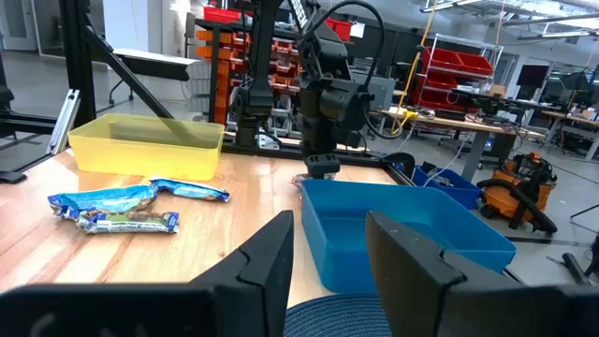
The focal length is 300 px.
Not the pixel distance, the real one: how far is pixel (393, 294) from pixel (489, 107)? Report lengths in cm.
Roughly 361.3 cm in a straight line.
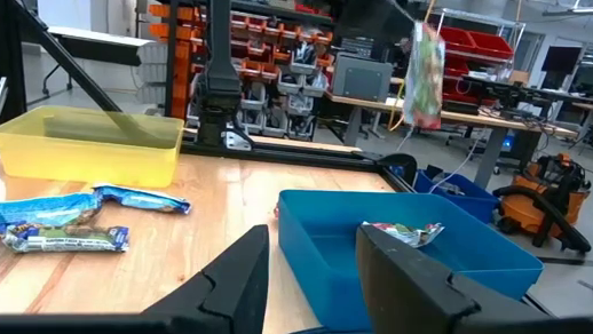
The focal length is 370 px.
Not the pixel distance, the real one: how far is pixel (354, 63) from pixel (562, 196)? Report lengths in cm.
Roughly 163.5 cm in a straight line.
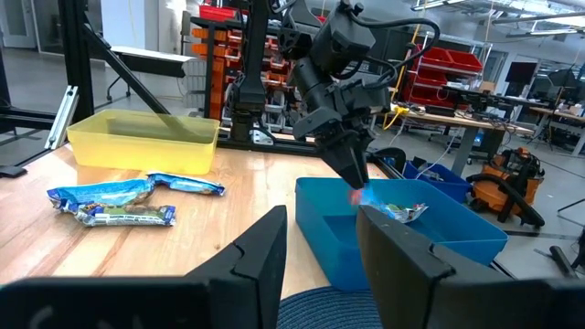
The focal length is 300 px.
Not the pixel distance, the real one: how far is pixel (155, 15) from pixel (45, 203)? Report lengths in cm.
Roughly 505.4 cm in a straight line.
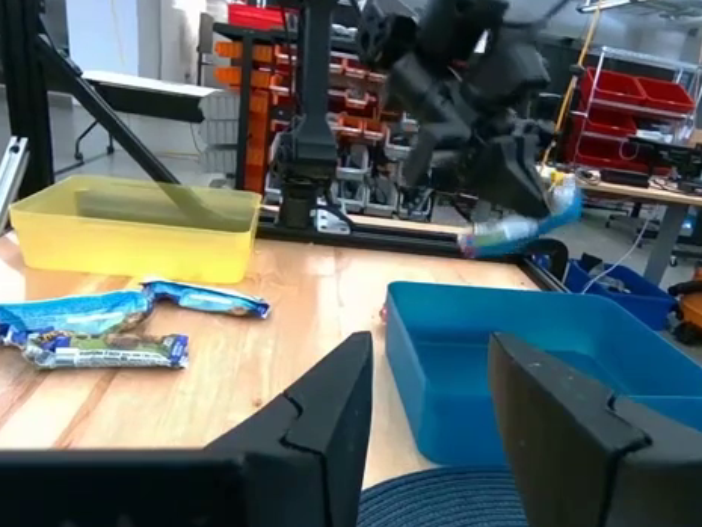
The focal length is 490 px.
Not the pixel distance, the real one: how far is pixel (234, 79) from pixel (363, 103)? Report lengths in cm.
Roughly 78.2 cm in a straight line.
